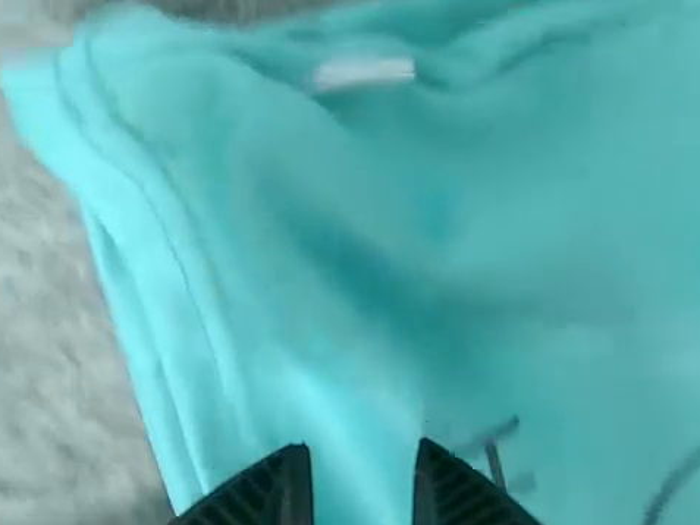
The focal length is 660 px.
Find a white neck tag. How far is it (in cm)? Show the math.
Position in the image: (364, 72)
Edge pixels: (312, 78), (414, 64)
Apparent size = √((414 - 312)² + (78 - 64)²) = 103 px
Real size ≈ 1.9 cm
Depth = focal length × real size / apparent size = 660 × 1.9 / 103 = 12.2 cm
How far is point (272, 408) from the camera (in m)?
0.140
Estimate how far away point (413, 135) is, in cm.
12.9
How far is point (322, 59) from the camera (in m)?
0.124
